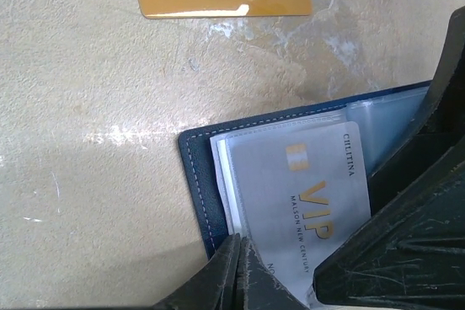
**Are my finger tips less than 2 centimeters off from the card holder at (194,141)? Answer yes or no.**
no

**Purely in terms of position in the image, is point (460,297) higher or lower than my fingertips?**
Point (460,297) is lower in the image.

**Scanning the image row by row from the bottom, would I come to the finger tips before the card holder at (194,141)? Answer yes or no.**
Yes.

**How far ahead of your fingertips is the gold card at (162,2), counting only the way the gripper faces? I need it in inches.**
2.6 inches forward.

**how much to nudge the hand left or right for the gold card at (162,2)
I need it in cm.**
3.1 centimeters to the left or so.

